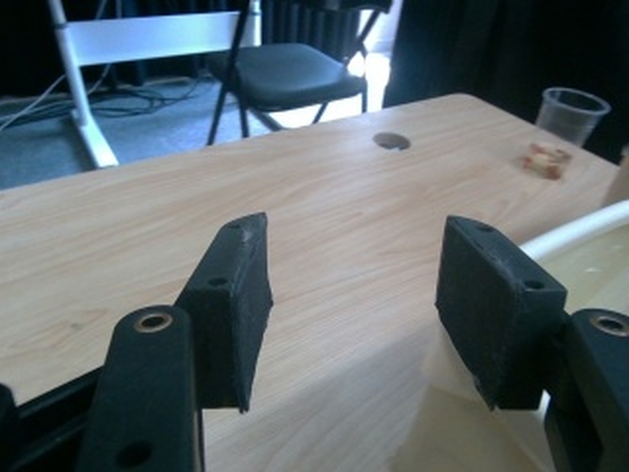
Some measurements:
pixel (498, 158) observed depth - 21.9 inches.
pixel (150, 240) depth estimate - 14.9 inches.
farther from lens, pixel (472, 89) or pixel (26, 101) - Pixel (26, 101).
distance from camera to pixel (18, 321) - 11.9 inches.
depth of pixel (386, 213) - 17.4 inches.
